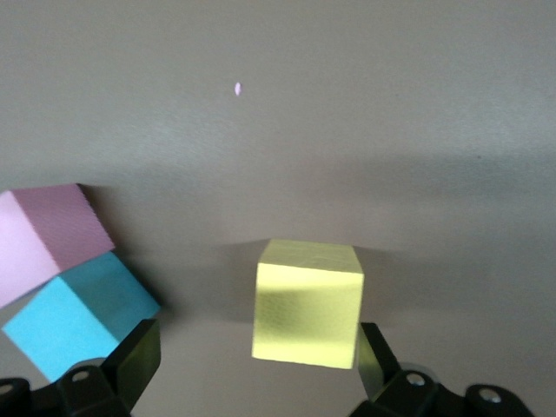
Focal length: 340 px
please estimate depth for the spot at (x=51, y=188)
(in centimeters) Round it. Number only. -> 24
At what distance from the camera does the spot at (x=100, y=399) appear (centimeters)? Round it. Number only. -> 9
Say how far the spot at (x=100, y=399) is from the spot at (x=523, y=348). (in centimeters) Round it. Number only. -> 28
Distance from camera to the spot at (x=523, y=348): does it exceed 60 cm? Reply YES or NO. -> NO
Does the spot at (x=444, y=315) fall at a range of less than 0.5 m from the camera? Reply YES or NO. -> YES
